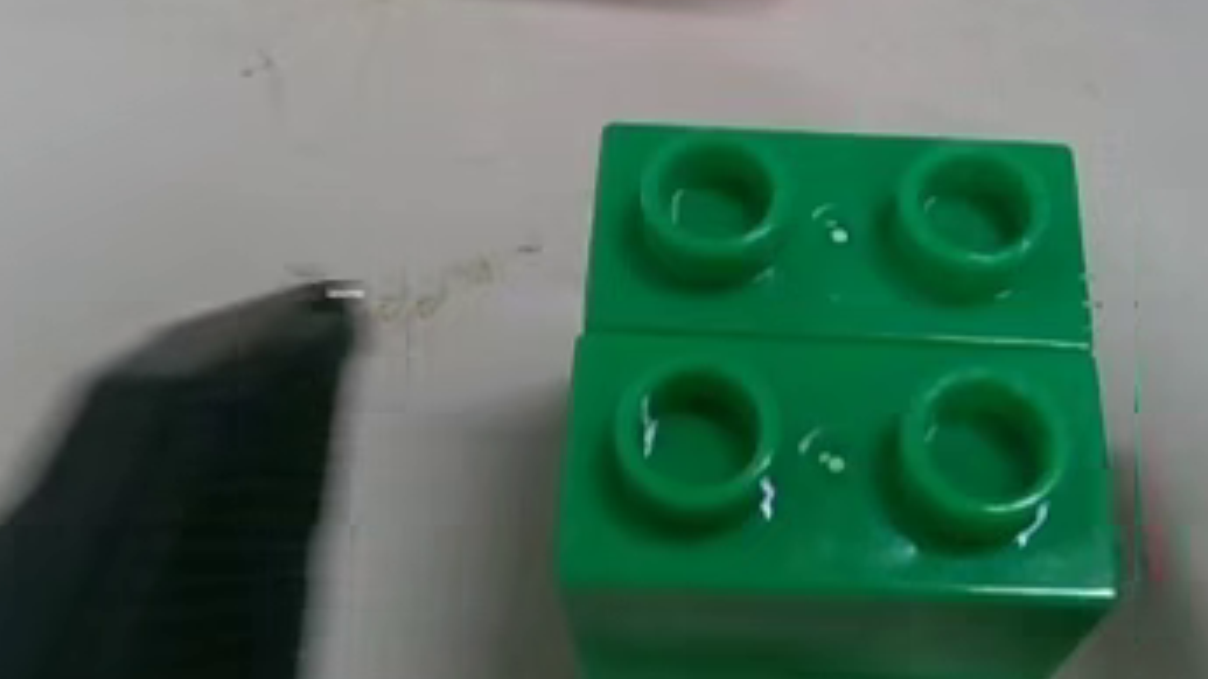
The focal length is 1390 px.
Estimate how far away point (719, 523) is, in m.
0.078
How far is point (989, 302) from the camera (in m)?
0.088
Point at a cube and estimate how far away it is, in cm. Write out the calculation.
Position in the image: (835, 425)
Edge pixels: (569, 424), (1108, 449)
Size in the image = √((1108 - 569)² + (449 - 424)²) = 540 px
Real size ≈ 3.2 cm
Depth = focal length · real size / size in the image = 1390 · 3.2 / 540 = 8.2 cm
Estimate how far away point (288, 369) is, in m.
0.083
